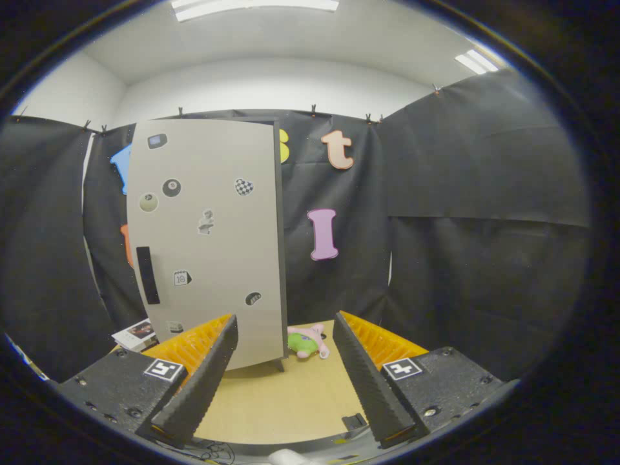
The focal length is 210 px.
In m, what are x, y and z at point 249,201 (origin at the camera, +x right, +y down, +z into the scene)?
(-0.144, -0.087, 0.493)

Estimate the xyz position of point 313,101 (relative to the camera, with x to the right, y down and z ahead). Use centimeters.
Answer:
(6.0, -99.1, 114.0)

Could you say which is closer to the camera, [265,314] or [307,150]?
[265,314]

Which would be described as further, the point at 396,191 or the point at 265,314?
the point at 396,191

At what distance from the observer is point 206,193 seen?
1.410 feet

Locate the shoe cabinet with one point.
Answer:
(209,239)

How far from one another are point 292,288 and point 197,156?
3.091ft

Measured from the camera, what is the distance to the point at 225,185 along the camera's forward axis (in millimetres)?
454

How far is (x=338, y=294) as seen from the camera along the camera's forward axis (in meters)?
1.242

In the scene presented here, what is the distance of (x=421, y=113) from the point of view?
2.822 feet

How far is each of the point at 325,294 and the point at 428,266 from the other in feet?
2.056

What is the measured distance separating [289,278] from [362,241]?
0.505 metres

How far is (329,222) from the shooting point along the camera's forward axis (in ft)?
3.894

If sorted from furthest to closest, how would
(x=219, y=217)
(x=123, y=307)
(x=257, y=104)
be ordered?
1. (x=257, y=104)
2. (x=123, y=307)
3. (x=219, y=217)

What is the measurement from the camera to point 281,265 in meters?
0.541

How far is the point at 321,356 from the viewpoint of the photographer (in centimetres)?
70.6

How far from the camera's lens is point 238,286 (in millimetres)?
484

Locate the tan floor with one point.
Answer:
(280, 401)

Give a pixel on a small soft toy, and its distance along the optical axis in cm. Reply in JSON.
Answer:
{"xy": [305, 342], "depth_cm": 73.5}

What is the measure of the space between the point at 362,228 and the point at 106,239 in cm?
149.5
